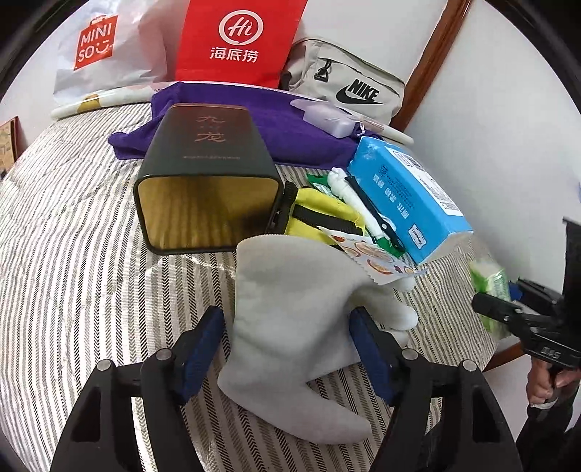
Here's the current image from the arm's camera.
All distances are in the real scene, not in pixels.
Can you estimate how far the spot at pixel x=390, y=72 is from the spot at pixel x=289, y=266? Estimated: 0.628 metres.
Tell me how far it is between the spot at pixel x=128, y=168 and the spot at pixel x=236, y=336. Best guess: 0.192 metres.
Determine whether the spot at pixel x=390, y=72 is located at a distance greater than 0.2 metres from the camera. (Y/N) Y
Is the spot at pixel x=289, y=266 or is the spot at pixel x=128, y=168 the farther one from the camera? The spot at pixel x=128, y=168, I'd say.
